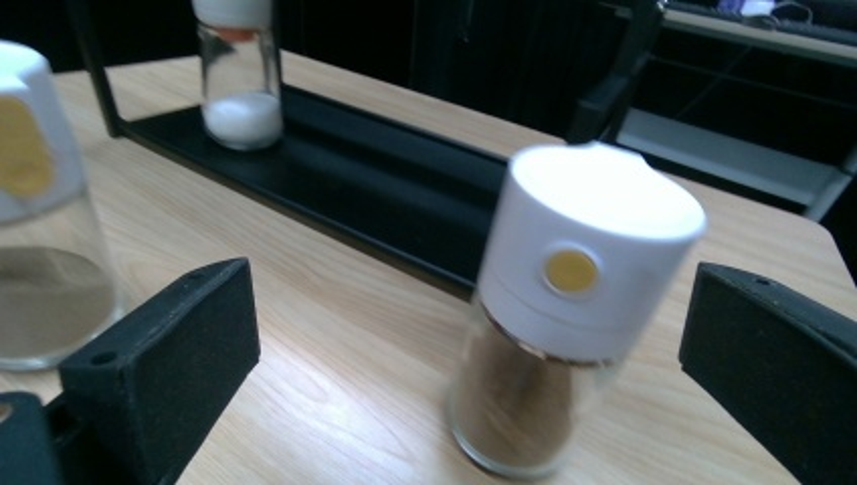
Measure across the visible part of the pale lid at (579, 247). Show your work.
True size ≈ 5.4 cm
Edges: (501, 199), (659, 297)
Apparent size = √((659 − 501)² + (297 − 199)²) = 186 px
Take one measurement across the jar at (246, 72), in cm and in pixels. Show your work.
True size ≈ 5.8 cm
Edges: (203, 77), (278, 70)
Apparent size = √((278 − 203)² + (77 − 70)²) = 75 px
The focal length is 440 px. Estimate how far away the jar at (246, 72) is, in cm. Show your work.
Distance = focal length × true size / apparent size = 440 × 5.8 / 75 = 34.0 cm
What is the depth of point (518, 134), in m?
0.55
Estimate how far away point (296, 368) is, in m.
0.22
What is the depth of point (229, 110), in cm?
36.1
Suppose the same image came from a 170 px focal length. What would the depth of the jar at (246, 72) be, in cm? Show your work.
Distance = focal length × true size / apparent size = 170 × 5.8 / 75 = 13.1 cm
